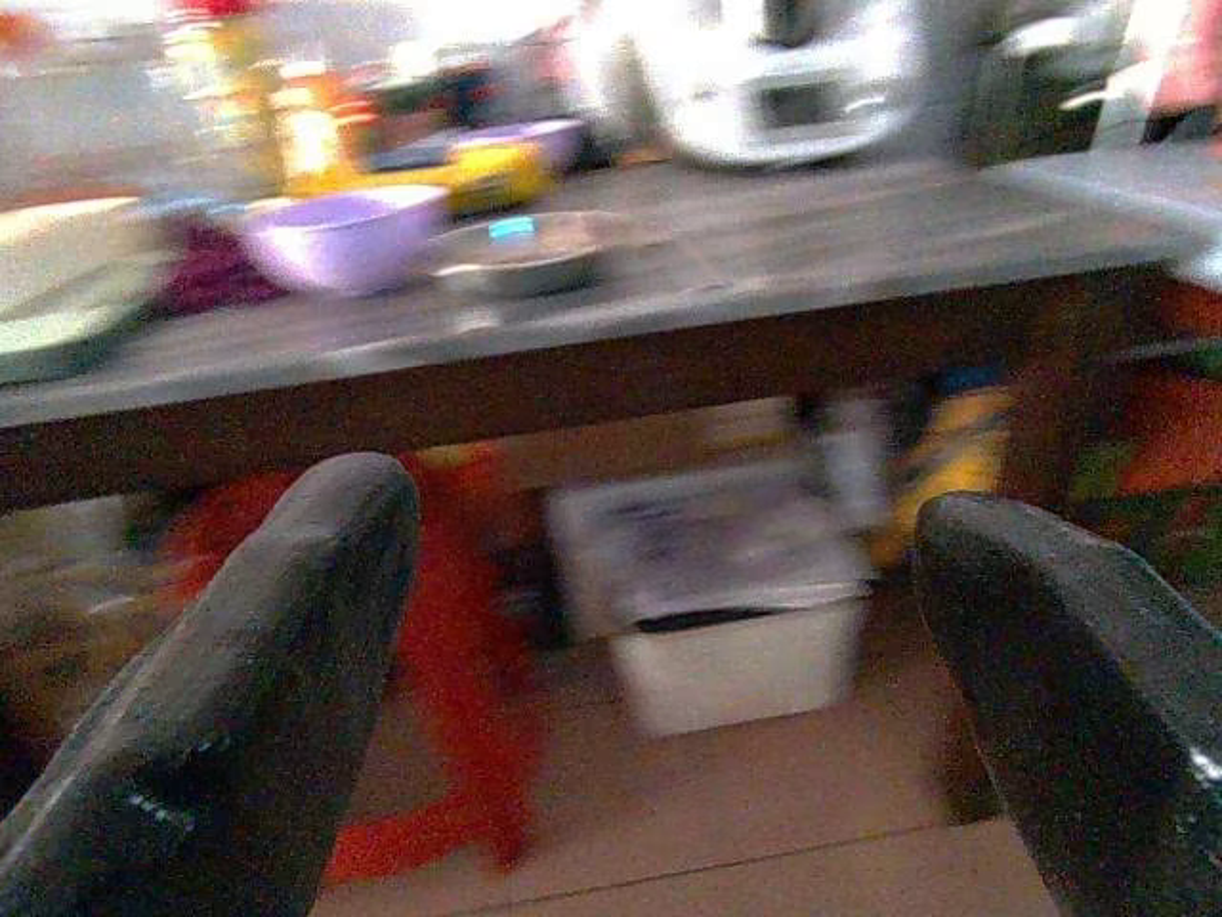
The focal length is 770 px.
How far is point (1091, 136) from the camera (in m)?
0.860
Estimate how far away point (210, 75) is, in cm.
95.3
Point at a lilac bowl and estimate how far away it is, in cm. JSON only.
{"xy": [558, 134], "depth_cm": 97.8}
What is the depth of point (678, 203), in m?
0.835
